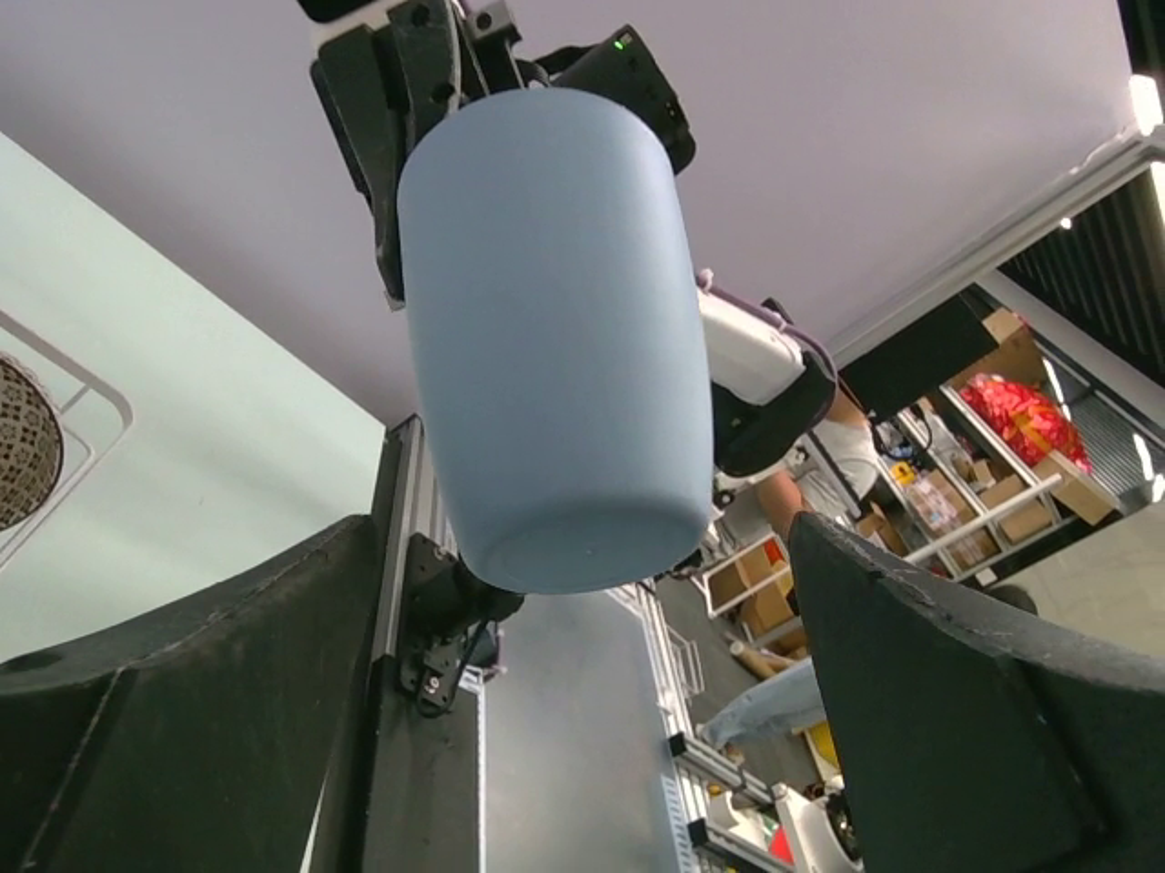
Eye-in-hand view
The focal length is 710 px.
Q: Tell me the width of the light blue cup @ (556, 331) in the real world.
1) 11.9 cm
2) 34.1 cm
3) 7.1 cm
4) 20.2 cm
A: 3)
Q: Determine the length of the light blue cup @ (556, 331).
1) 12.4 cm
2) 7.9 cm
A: 1)
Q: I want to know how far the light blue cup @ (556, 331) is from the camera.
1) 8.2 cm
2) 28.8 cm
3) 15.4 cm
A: 3)
